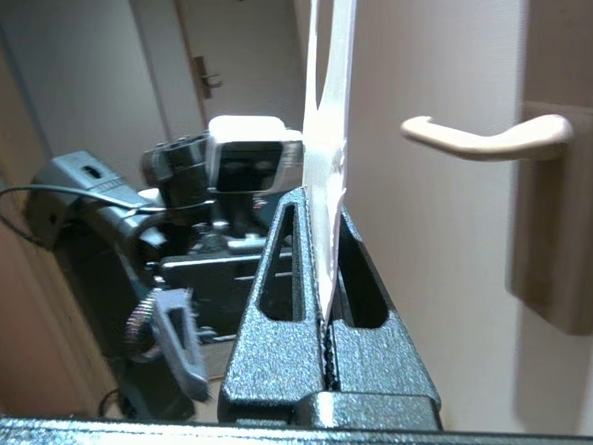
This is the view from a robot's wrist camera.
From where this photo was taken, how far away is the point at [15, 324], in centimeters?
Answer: 122.5 cm.
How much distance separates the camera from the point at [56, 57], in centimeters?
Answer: 223.5 cm.
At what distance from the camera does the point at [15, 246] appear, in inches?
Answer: 44.2 in.
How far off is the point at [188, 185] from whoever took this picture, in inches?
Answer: 12.1 in.
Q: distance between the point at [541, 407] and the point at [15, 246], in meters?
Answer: 1.298 m.
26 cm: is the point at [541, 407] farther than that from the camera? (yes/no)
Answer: Yes.
